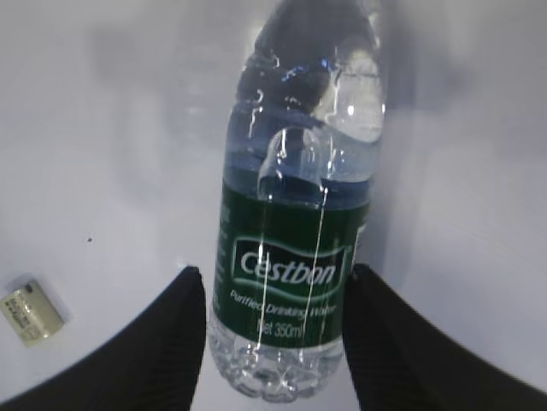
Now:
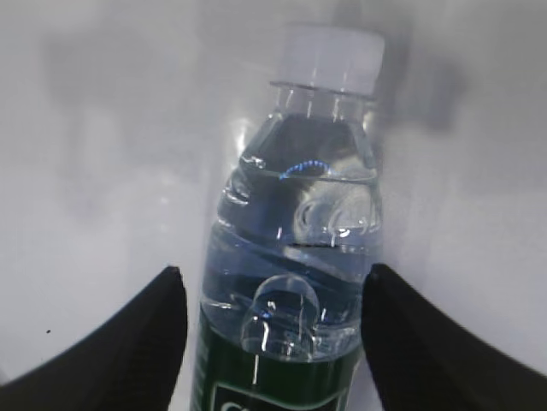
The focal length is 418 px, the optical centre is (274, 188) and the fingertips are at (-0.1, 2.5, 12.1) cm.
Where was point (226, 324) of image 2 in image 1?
[244, 180]
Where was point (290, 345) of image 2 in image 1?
[300, 193]
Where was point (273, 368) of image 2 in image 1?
[285, 214]
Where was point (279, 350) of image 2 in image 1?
[291, 198]
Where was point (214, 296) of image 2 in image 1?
[233, 158]
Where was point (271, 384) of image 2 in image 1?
[283, 229]
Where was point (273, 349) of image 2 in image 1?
[285, 197]
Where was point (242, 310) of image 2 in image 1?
[258, 162]
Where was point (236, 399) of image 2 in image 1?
[253, 248]
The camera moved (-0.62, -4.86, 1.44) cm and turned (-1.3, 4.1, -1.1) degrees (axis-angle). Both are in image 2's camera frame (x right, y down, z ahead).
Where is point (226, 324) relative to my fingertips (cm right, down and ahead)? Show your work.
In image 1: (244, 180)
Lens distortion: small
Without the rotation = (244, 180) rotated by (1.3, -4.1, 1.1) degrees = (214, 170)
Shift in y = 170 - 324 = -154 px
Pixels from centre = 170 - 188 = -18 px
Depth = (focal length * move down - pixels from centre * move ahead) / shift = (418 * (-4.86) - (-18) * 1.44) / (-154) = (-2031.48 - (-25.92)) / (-154) = -2005.56 / (-154) = 13.0 cm
Right of the camera = (x - centre x) * depth / focal length = (226 - 274) * 13.0 / 418 = -1.5 cm
Down from the camera = (y - centre y) * depth / focal length = (324 - 188) * 13.0 / 418 = 4.2 cm
From the fingertips = (right, down, depth) - fingertips = (-1.5, 4.2, 13.0) - (-0.1, 2.5, 12.1) = (-1.4, 1.7, 0.9) cm
Is that point where the fingertips would close? no
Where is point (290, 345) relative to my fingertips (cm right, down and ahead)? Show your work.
In image 1: (300, 193)
Lens distortion: small
Without the rotation = (300, 193) rotated by (1.3, -4.1, 1.1) degrees = (270, 184)
Shift in y = 184 - 345 = -161 px
Pixels from centre = 184 - 188 = -4 px
Depth = (focal length * move down - pixels from centre * move ahead) / shift = (418 * (-4.86) - (-4) * 1.44) / (-161) = (-2031.48 - (-5.76)) / (-161) = -2025.72 / (-161) = 12.6 cm
Right of the camera = (x - centre x) * depth / focal length = (290 - 274) * 12.6 / 418 = 0.5 cm
Down from the camera = (y - centre y) * depth / focal length = (345 - 188) * 12.6 / 418 = 4.7 cm
From the fingertips = (right, down, depth) - fingertips = (0.5, 4.7, 12.6) - (-0.1, 2.5, 12.1) = (0.6, 2.2, 0.5) cm
Is that point where the fingertips would close? no
